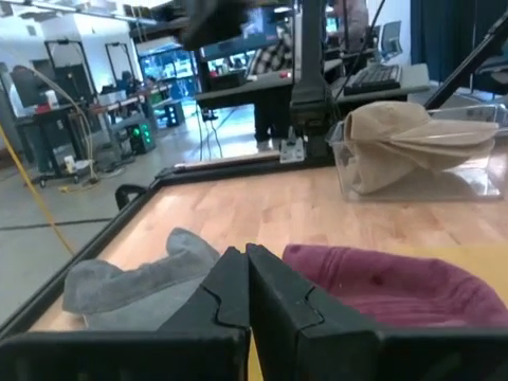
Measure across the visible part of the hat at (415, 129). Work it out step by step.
Physical span ≈ 10.0 cm
Endpoints: (408, 103), (428, 170)
Span in the image = √((428 - 408)² + (170 - 103)²) = 70 px
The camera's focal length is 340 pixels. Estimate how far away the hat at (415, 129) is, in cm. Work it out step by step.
Distance = focal length × physical span / span in the image = 340 × 10.0 / 70 = 48.6 cm
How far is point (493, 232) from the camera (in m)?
0.394
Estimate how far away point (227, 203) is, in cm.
64.7
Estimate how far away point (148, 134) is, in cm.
487.6
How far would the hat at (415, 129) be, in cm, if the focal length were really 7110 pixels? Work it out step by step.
Distance = focal length × physical span / span in the image = 7110 × 10.0 / 70 = 1015.7 cm
